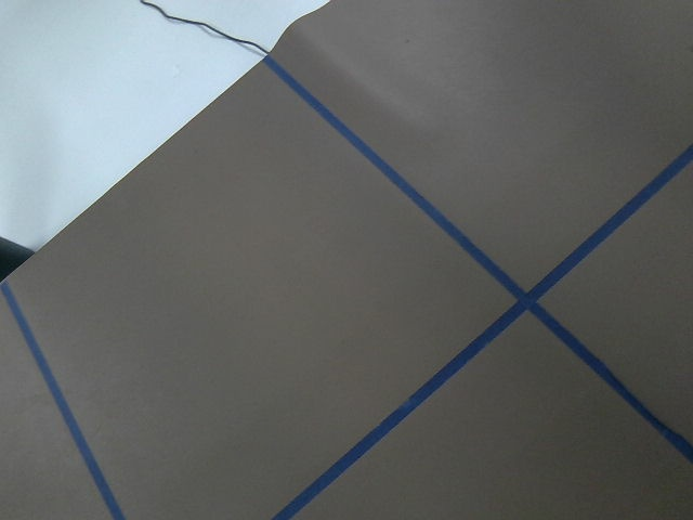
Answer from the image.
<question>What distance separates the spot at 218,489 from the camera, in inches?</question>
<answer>17.3 inches.</answer>
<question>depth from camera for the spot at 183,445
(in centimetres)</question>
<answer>45.9 centimetres.</answer>
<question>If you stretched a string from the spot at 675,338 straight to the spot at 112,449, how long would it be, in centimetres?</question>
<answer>49.7 centimetres.</answer>
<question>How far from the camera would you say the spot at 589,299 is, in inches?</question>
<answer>16.2 inches.</answer>
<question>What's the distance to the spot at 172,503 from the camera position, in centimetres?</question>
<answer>44.5 centimetres.</answer>
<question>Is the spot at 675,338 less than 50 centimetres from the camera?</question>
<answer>Yes.</answer>
